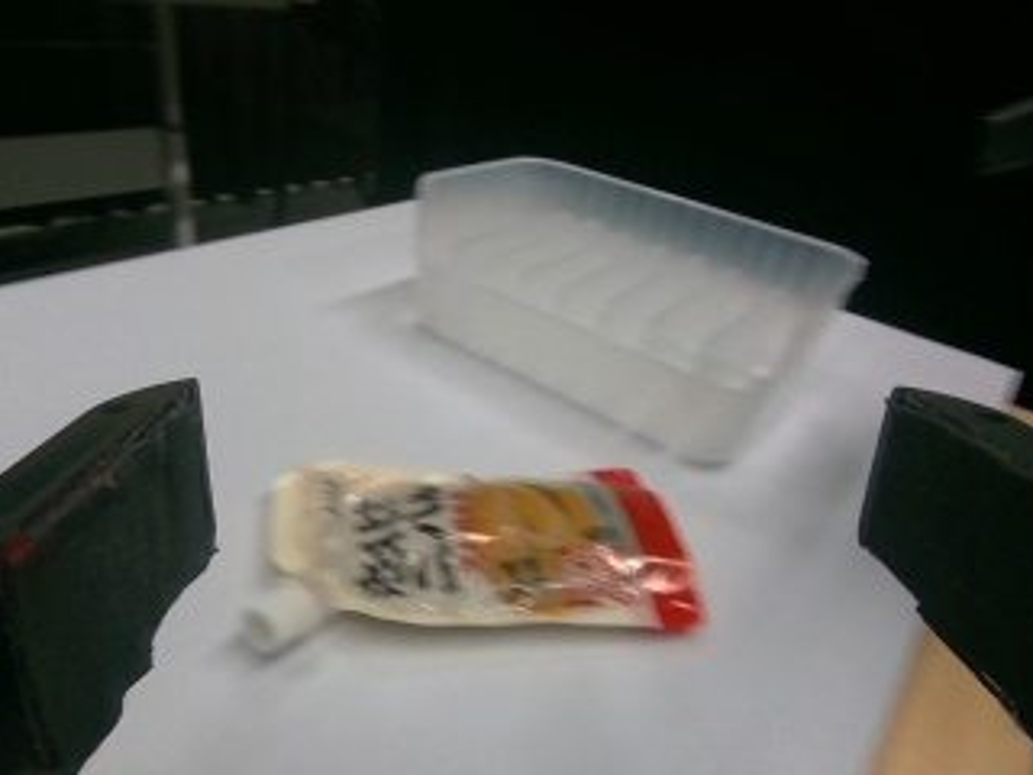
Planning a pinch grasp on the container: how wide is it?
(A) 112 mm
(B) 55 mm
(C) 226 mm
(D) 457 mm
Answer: (C)
